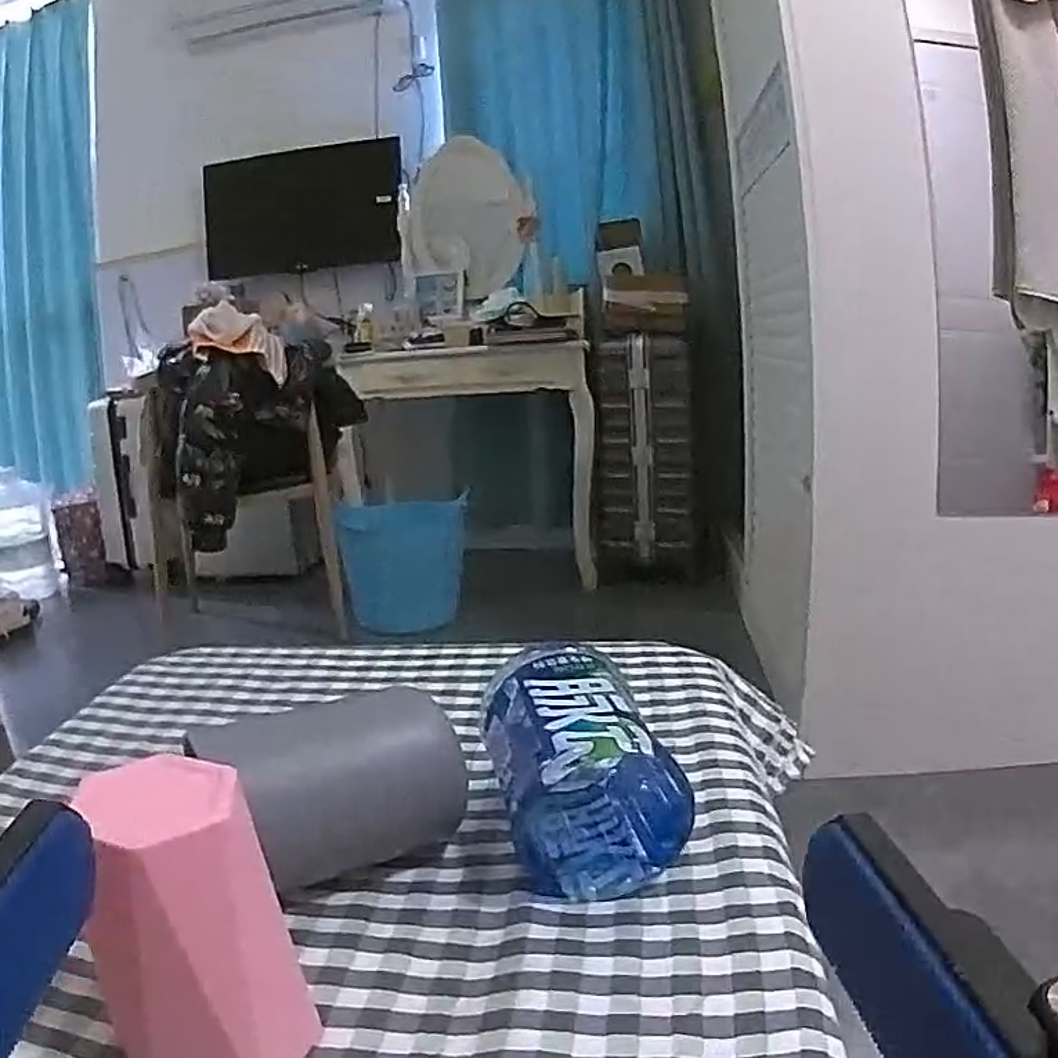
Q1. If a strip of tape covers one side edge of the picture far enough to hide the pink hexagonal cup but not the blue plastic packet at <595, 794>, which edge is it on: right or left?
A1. Left.

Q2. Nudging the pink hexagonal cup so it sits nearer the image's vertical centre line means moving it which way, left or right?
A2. Right.

